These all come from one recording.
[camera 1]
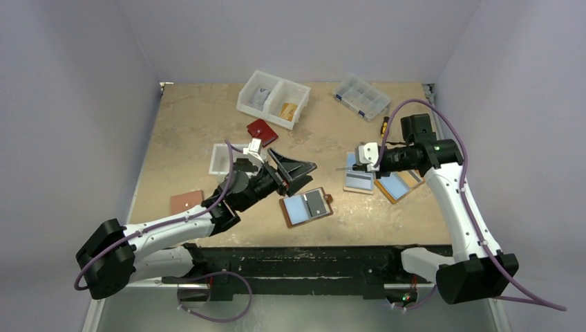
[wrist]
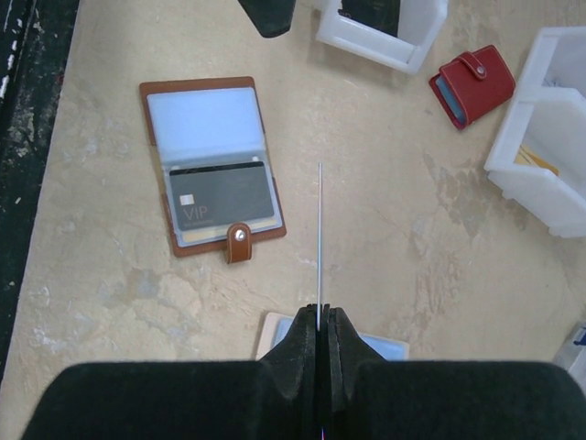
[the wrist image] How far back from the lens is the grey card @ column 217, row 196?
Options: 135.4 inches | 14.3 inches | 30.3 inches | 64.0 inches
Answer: 14.3 inches
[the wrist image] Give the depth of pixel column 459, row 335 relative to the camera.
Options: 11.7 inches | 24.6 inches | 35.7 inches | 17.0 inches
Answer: 17.0 inches
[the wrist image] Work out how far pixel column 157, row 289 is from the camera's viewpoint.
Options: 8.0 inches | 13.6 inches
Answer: 13.6 inches
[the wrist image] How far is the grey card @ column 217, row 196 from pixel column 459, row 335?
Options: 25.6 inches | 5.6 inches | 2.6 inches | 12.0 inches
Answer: 12.0 inches
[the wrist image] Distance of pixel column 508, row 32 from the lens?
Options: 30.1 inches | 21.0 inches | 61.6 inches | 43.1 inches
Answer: 21.0 inches
